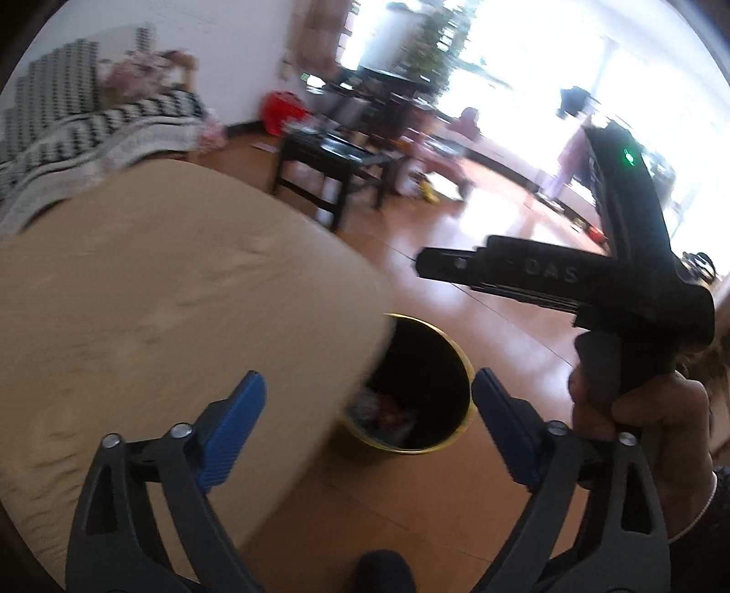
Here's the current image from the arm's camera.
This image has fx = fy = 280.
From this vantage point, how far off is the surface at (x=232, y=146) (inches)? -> 60.9 in.
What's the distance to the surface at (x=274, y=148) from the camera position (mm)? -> 1640 mm.
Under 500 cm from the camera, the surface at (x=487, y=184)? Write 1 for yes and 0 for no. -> 1
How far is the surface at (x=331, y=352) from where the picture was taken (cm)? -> 20.8 cm.
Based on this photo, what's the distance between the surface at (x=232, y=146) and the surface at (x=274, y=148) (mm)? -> 302 mm.
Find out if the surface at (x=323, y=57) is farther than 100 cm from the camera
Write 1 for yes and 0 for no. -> 1
